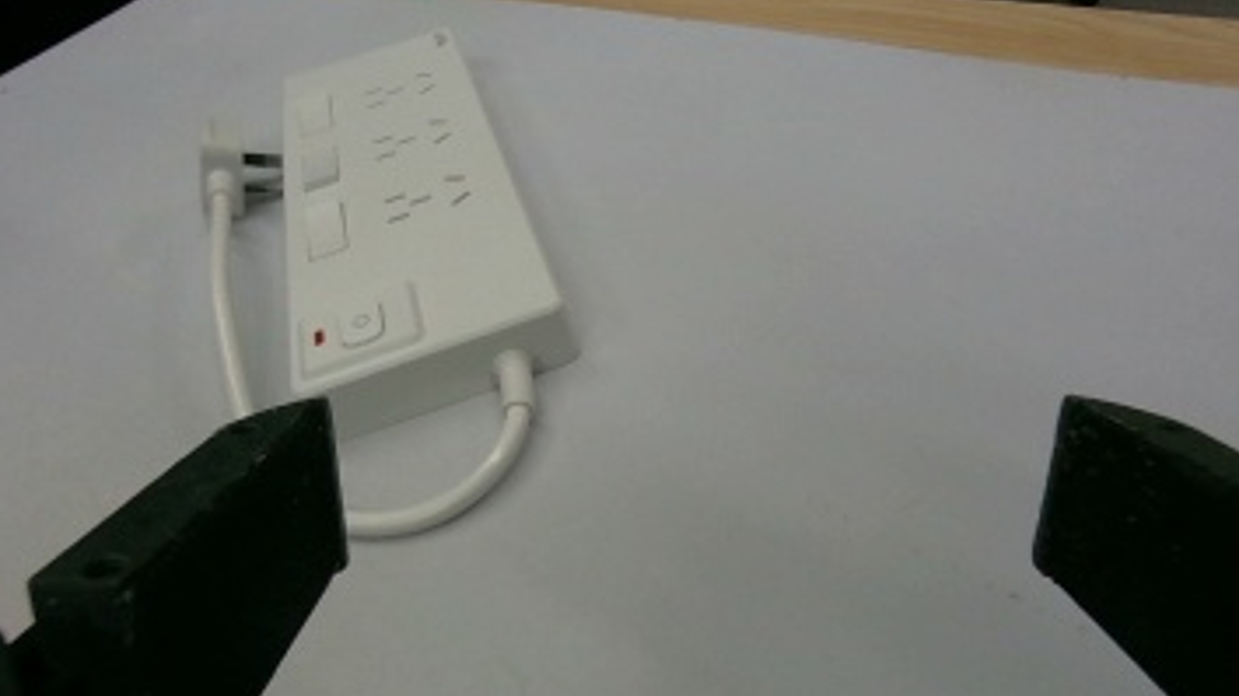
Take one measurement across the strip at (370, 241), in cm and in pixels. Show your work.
True span ≈ 8.3 cm
Endpoints: (287, 271), (515, 189)
Apparent span = √((515 - 287)² + (271 - 189)²) = 242 px
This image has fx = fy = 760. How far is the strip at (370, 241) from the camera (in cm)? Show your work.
Distance = focal length · true span / apparent span = 760 · 8.3 / 242 = 26.1 cm
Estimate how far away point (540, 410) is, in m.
0.236
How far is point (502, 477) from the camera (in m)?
0.222
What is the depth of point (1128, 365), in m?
0.214
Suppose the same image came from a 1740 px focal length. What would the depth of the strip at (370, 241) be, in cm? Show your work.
Distance = focal length · true span / apparent span = 1740 · 8.3 / 242 = 59.7 cm
